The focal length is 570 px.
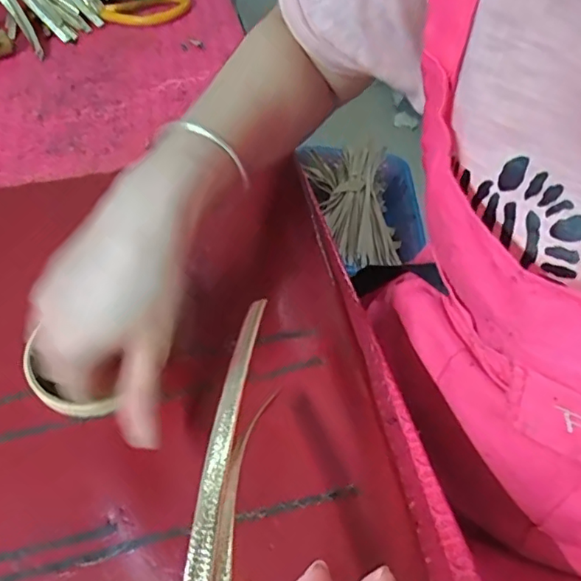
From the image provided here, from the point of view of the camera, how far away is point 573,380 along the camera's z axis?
24.6cm

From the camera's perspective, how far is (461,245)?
254 mm

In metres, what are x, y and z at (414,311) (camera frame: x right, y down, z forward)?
(0.088, 0.015, 0.403)

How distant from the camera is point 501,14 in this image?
0.708 feet

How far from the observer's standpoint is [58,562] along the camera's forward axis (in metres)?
0.268

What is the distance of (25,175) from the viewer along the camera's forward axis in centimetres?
46.9

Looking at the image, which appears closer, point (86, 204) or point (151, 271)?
point (151, 271)

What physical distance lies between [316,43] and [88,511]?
0.926ft

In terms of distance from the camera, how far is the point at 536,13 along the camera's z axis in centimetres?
20.7

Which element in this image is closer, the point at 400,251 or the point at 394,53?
the point at 394,53

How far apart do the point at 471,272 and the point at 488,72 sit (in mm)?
85

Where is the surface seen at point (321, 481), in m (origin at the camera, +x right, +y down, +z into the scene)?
(0.016, 0.097, 0.288)

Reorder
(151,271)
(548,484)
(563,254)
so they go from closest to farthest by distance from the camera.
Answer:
(563,254), (151,271), (548,484)

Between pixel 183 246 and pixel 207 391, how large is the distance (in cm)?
8.9

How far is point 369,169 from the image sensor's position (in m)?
1.206

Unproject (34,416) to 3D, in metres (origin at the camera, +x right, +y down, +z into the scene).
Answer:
(-0.142, 0.070, 0.312)

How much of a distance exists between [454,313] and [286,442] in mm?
159

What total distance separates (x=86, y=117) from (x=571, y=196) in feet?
1.409

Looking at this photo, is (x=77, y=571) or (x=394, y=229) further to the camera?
(x=394, y=229)

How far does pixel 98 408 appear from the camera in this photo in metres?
0.306

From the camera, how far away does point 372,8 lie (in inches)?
11.47

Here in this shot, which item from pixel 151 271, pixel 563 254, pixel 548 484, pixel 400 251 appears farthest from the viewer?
pixel 400 251

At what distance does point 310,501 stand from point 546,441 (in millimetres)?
130
